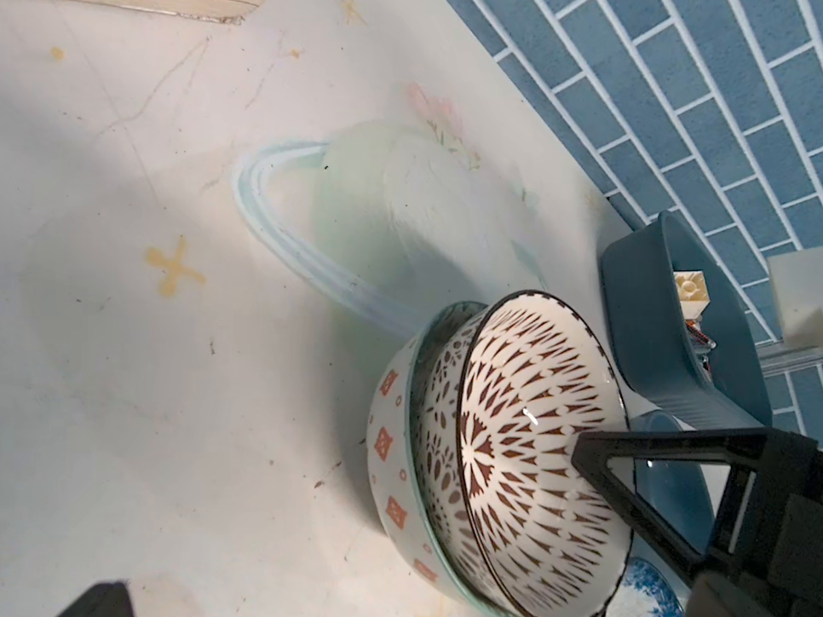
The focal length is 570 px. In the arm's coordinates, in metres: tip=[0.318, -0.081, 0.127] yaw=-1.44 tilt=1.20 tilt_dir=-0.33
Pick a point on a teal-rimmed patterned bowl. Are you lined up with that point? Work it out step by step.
Teal-rimmed patterned bowl: at (392, 469)
Where the gripper would land if lowered straight down: (97, 601)
Gap right in the picture ≈ 0.072 m
Gap up in the picture ≈ 0.038 m
Picture right, in the arm's axes = (cos(yaw), sin(yaw)) = (cos(-1.44), sin(-1.44)) = (0.130, -0.991)
Picture up, in the arm's axes = (-sin(yaw), cos(yaw)) = (0.991, 0.130)
Move = gap right × picture right + gap up × picture up = 0.072 × (0.130, -0.991) + 0.038 × (0.991, 0.130) = (0.047, -0.066) m
New position = tip + move = (0.318, -0.081) + (0.047, -0.066) = (0.365, -0.147) m
Distance to move = √(0.047² + (-0.066)²) = 0.081 m
Lined up (within 0.02 m)? 0.081 ≥ 0.02, so no
